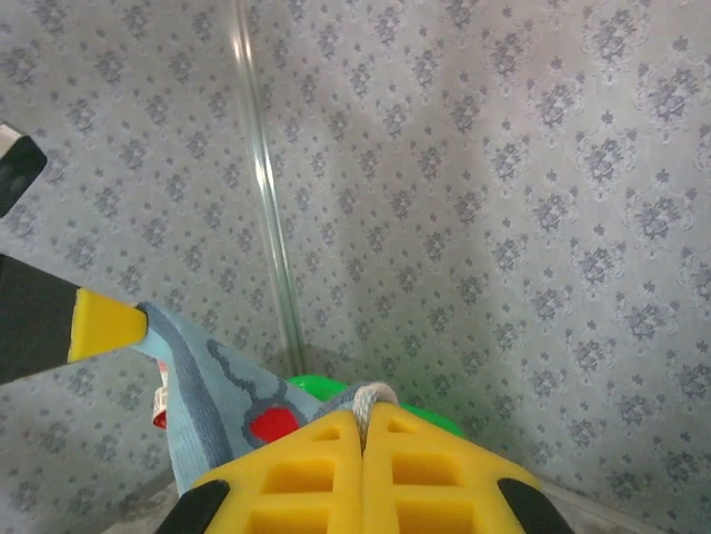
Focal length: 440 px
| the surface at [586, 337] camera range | 0.578 m. |
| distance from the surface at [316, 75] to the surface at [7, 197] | 0.590 m. |
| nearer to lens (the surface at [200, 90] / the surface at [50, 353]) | The surface at [50, 353]. |
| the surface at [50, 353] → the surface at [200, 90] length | 0.678 m. |
